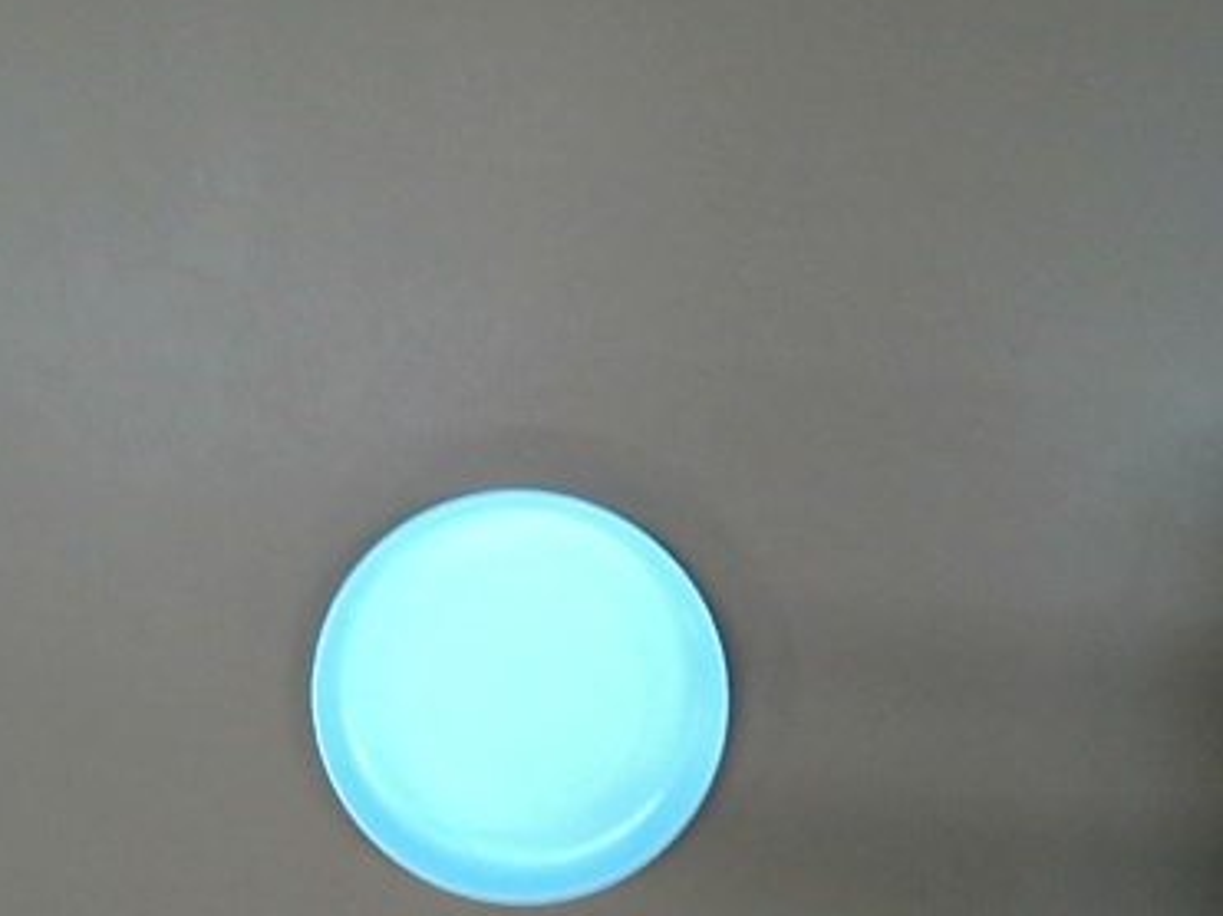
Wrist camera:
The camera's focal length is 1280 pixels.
the blue plate width, estimated	185 mm
the blue plate depth (from camera)	582 mm
